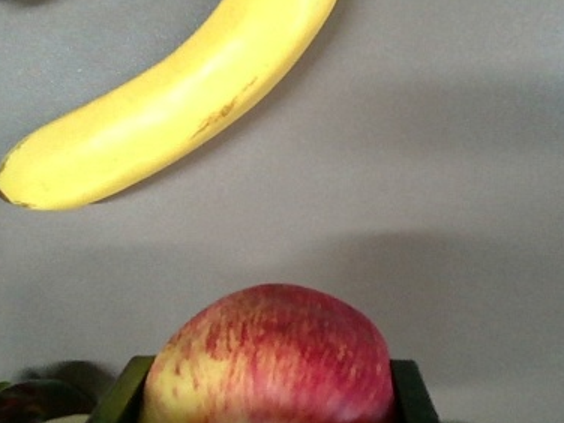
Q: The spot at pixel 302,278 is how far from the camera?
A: 26 cm
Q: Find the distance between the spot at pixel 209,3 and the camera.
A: 24 cm
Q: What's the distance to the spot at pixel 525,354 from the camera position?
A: 26 cm
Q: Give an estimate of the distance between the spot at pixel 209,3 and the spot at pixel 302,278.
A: 12 cm
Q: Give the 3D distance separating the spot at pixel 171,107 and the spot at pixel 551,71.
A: 15 cm
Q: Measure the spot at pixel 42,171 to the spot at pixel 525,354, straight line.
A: 22 cm
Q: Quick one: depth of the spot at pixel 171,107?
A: 21 cm
